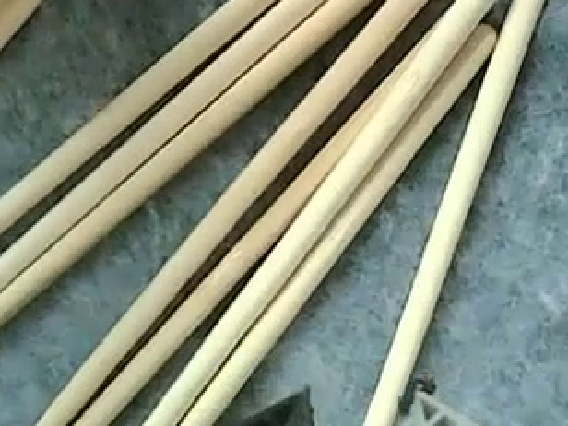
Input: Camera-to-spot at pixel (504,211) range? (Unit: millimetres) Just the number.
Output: 156
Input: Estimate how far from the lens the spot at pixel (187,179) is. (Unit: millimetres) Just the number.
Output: 175
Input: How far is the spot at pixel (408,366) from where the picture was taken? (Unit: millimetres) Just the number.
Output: 160
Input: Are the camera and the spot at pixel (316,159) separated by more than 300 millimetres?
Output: No.
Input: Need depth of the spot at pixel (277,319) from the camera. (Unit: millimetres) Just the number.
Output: 168
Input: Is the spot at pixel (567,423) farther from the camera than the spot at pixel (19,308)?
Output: No.
